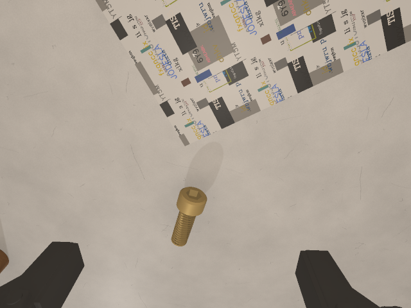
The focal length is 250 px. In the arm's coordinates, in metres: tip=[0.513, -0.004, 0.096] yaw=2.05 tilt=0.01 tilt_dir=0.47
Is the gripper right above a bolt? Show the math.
Bolt: at (188, 213)
Where the gripper would land: (201, 146)
Error right in the picture ≈ -0.011 m
Error up in the picture ≈ -0.051 m
Picture right, in the arm's axes = (cos(yaw), sin(yaw)) = (cos(2.05), sin(2.05)) = (-0.461, 0.887)
Picture up, in the arm's axes = (-sin(yaw), cos(yaw)) = (-0.887, -0.461)
Move = error right * picture right + error up * picture up = -0.011 * (-0.461, 0.887) + (-0.051) * (-0.887, -0.461) = (0.050, 0.014) m
Goal = tip + move = (0.513, -0.004) + (0.050, 0.014) = (0.563, 0.010) m
Length of the move = sqrt(0.050^2 + 0.014^2) = 0.052 m
Lined up (within 0.02 m)? 0.052 >= 0.02, so no
